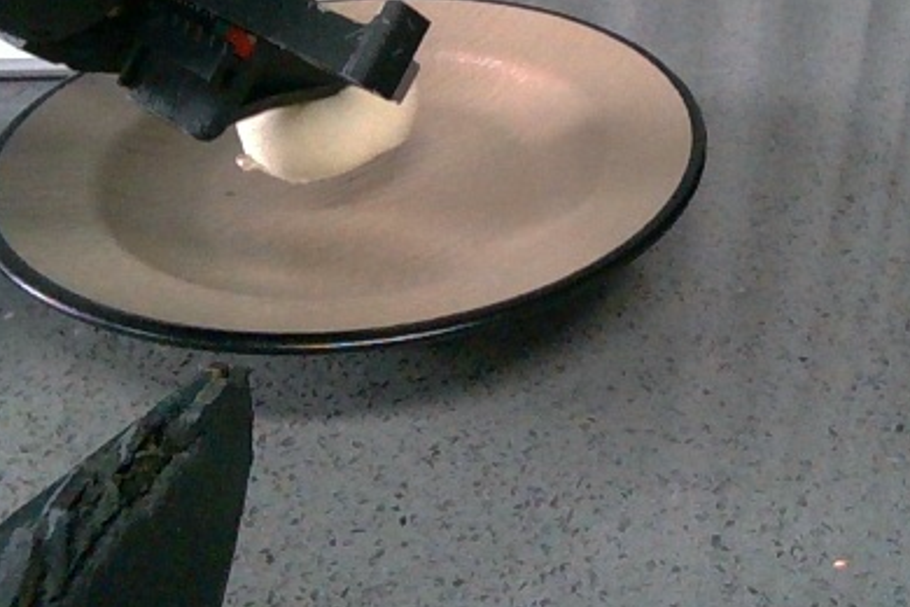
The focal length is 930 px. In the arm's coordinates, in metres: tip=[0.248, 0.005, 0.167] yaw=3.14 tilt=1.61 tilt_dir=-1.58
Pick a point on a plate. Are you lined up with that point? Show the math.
Plate: pixel (549, 159)
Going straight down, the gripper lands: below the image
Offset right in the image ≈ -0.004 m
Offset up in the image ≈ 0.214 m
Image right, in the arm's axes = (cos(yaw), sin(yaw)) = (cos(3.14), sin(3.14)) = (-1.000, 0.002)
Image up, in the arm's axes = (-sin(yaw), cos(yaw)) = (-0.002, -1.000)
Move = offset right · image right + offset up · image up = -0.004 · (-1.000, 0.002) + 0.214 · (-0.002, -1.000) = (0.004, -0.214) m
Goal = tip + move = (0.248, 0.005) + (0.004, -0.214) = (0.252, -0.209) m
Distance to move = √(0.004² + (-0.214)²) = 0.214 m
Lined up (within 0.02 m)? 0.214 ≥ 0.02, so no
